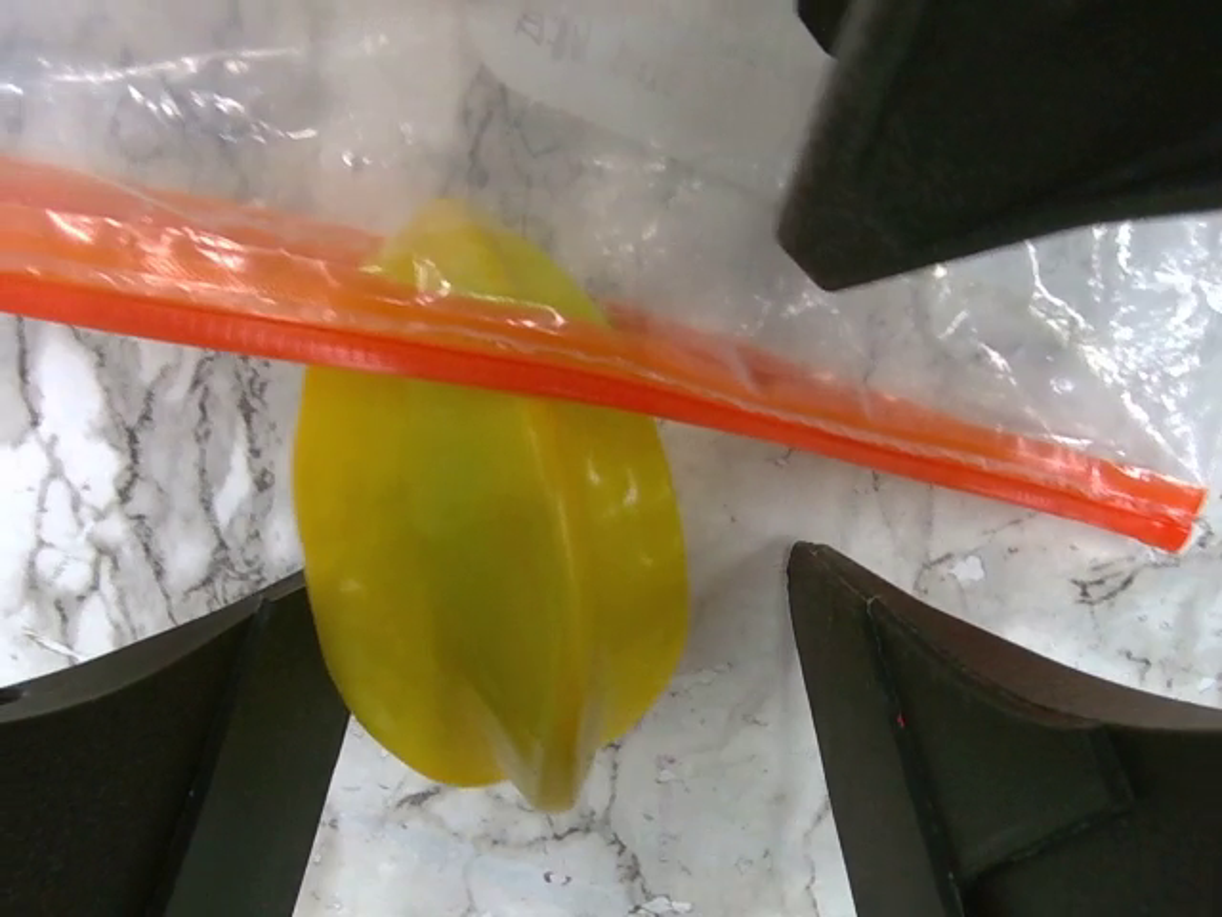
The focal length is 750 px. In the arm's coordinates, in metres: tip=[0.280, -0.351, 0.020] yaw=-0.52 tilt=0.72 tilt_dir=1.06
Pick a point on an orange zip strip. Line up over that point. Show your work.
Orange zip strip: pixel (104, 256)
Going straight down, the gripper lands at: (581, 561)
Offset right in the image ≈ -0.050 m
Offset up in the image ≈ 0.052 m
Image right, in the arm's axes = (cos(yaw), sin(yaw)) = (cos(-0.52), sin(-0.52)) = (0.868, -0.497)
Image up, in the arm's axes = (-sin(yaw), cos(yaw)) = (0.497, 0.868)
Move = offset right × image right + offset up × image up = -0.050 × (0.868, -0.497) + 0.052 × (0.497, 0.868) = (-0.018, 0.070) m
Target = tip + move = (0.280, -0.351) + (-0.018, 0.070) = (0.262, -0.281) m
Distance to move = √((-0.018)² + 0.070²) = 0.072 m
Already lined up (within 0.02 m)? 0.072 ≥ 0.02, so no
